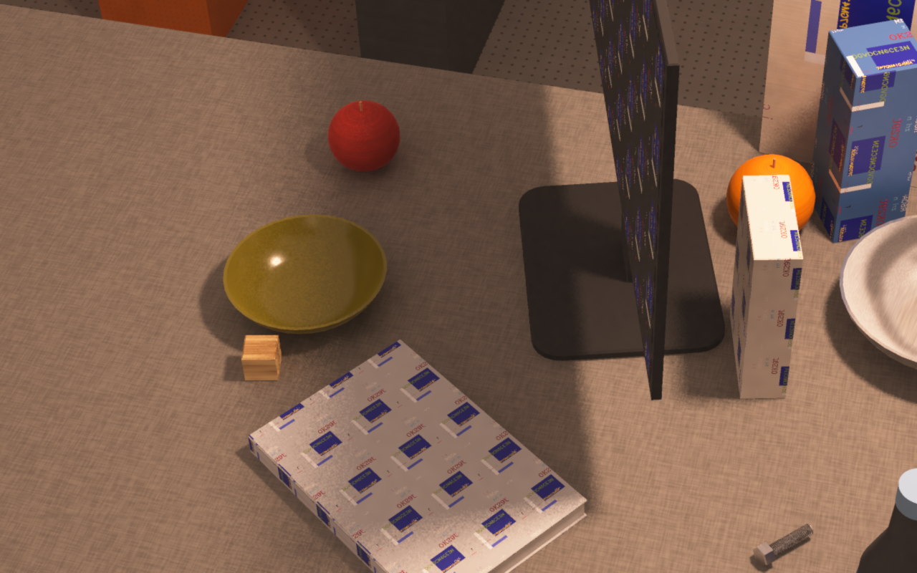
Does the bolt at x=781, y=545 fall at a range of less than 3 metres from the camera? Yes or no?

yes

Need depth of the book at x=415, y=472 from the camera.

About 1.48 metres.

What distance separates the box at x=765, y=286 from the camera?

Around 1.45 metres.

